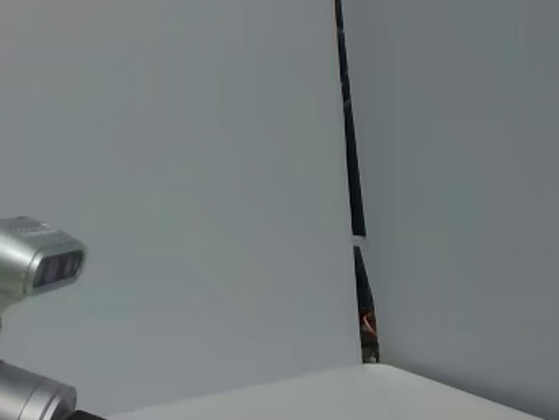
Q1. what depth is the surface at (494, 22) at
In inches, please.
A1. 30.7 inches

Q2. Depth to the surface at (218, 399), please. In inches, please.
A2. 35.0 inches

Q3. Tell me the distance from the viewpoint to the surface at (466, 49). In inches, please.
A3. 32.0 inches

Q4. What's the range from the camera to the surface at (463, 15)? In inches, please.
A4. 31.9 inches

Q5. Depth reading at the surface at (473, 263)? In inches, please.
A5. 33.6 inches

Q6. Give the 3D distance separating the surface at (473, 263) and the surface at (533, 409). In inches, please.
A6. 5.0 inches

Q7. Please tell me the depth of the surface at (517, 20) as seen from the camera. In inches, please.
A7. 29.8 inches

